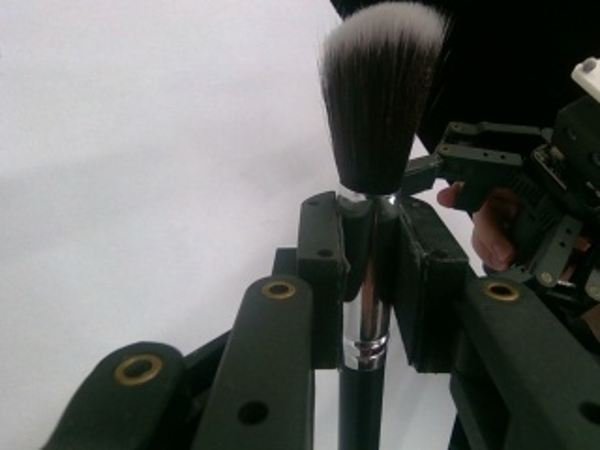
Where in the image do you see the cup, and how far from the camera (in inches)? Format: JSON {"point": null, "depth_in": null}
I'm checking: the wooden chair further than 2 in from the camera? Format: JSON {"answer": null}
the depth at the brush? Report lengths in inches. Format: JSON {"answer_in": 3.4}
